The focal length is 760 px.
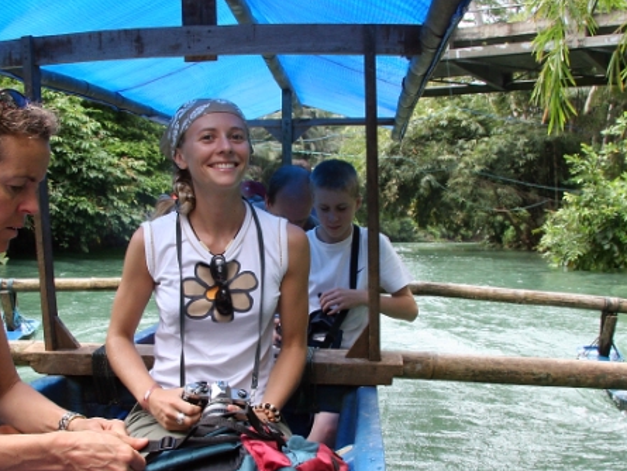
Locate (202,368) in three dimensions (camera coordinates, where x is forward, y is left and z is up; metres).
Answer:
(2.19, 0.33, -0.39)

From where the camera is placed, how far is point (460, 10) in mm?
2252

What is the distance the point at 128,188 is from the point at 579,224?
957cm

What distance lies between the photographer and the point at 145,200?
1796 cm

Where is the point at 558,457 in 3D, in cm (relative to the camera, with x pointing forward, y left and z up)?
(468, -149, -136)

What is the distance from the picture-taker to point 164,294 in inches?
87.5

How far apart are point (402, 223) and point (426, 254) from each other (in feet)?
44.8

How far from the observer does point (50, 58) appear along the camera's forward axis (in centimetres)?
277

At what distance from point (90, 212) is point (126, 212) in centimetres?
99

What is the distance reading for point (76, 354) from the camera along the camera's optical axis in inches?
108

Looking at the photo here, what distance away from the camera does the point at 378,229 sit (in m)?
2.75

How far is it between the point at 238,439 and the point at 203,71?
10.9 ft

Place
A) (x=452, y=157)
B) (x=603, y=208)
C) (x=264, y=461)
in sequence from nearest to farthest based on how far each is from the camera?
(x=264, y=461), (x=603, y=208), (x=452, y=157)

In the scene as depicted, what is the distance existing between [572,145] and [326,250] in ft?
68.5

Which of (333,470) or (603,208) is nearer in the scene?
(333,470)

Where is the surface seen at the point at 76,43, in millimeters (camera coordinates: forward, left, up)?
(2731, 862, 698)

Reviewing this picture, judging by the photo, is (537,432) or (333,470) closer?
(333,470)

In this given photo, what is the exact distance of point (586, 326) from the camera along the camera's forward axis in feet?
29.2

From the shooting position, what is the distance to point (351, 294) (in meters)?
3.16

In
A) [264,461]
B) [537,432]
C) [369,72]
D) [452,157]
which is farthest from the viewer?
[452,157]

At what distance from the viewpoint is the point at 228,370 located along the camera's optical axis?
7.23 feet

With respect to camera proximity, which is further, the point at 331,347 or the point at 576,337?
the point at 576,337

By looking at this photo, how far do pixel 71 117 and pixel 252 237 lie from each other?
14.8 metres
